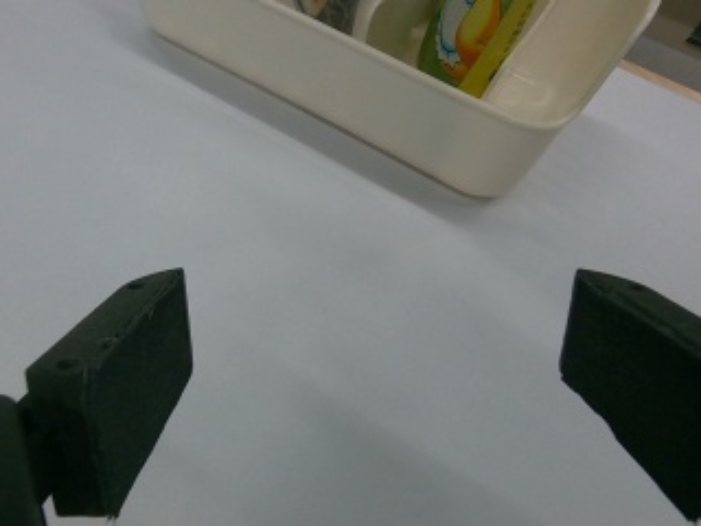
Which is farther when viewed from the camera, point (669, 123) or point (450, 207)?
point (669, 123)

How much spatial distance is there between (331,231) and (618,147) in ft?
0.622

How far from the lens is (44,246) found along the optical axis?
0.527 ft

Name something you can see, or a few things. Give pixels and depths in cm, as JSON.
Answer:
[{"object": "tub", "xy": [399, 104], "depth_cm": 19.3}]

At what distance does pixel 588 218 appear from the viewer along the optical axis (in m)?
0.232

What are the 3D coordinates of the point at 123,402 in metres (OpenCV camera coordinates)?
(-0.033, 0.020, 0.068)

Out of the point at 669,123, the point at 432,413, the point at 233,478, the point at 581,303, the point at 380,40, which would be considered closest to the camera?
the point at 581,303

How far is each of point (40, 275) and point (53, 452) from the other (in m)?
0.114

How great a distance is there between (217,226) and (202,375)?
0.061 meters

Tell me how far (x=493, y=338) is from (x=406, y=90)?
3.98 inches

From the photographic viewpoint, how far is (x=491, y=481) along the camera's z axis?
146mm

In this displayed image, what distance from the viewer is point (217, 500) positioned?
0.126 meters

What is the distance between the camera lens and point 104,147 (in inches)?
7.61

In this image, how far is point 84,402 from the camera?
0.197 ft

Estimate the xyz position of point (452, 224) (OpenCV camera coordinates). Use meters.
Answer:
(0.044, -0.017, 0.209)

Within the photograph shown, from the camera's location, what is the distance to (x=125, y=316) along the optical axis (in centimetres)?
7.4

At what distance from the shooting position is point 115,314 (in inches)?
2.94

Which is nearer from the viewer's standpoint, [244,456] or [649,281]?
[244,456]
